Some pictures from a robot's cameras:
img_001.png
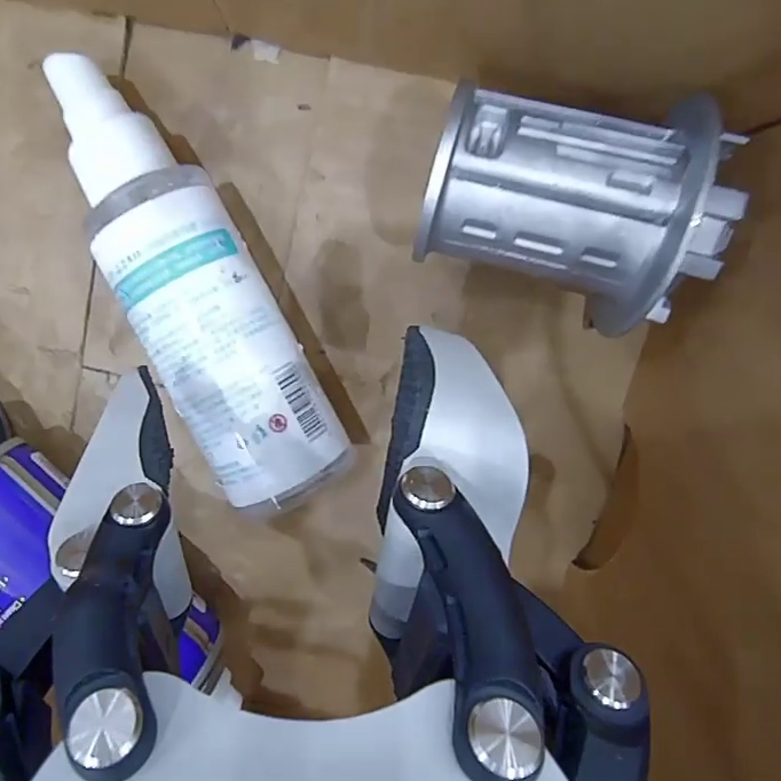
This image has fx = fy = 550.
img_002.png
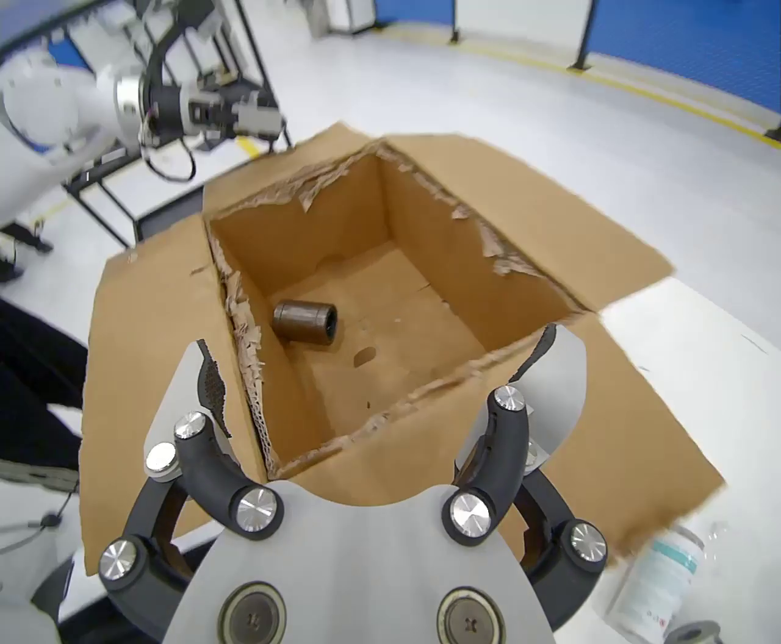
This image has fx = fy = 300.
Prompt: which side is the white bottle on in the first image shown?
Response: left

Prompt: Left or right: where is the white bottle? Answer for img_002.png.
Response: right

